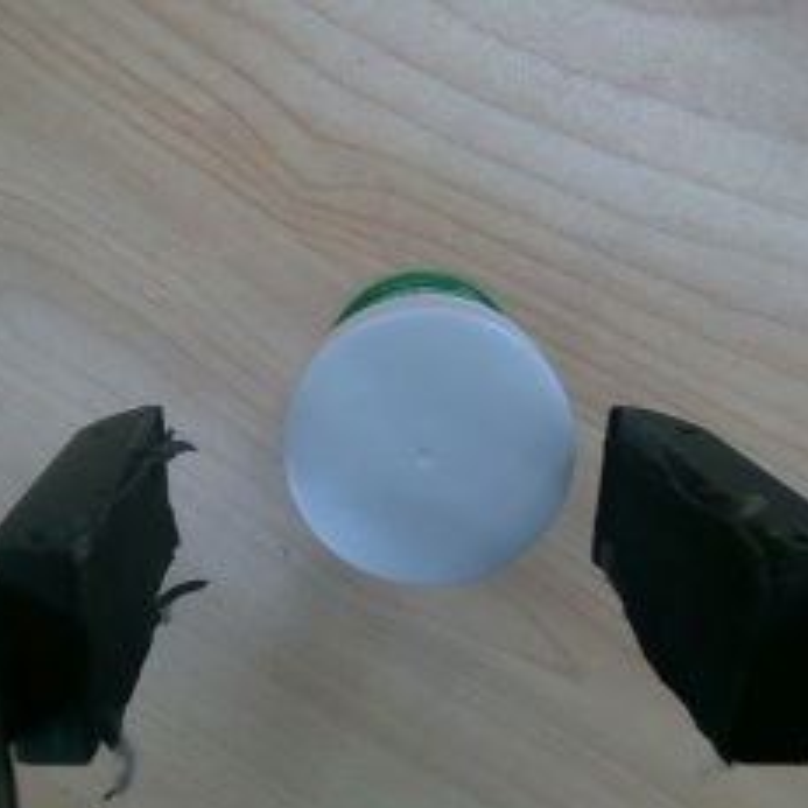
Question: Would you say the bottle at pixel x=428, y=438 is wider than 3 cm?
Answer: yes

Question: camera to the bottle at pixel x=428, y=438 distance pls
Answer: 10.4 cm

